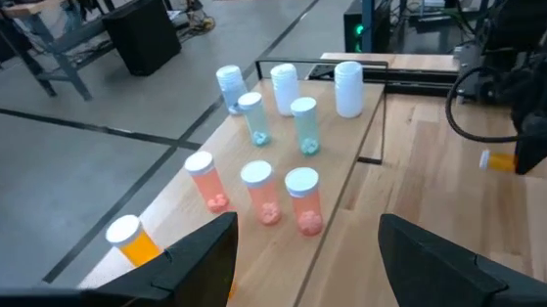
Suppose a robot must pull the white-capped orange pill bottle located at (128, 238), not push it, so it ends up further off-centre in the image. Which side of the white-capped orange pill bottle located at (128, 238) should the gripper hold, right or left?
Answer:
left
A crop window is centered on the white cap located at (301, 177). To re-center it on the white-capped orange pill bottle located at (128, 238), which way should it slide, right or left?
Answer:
left
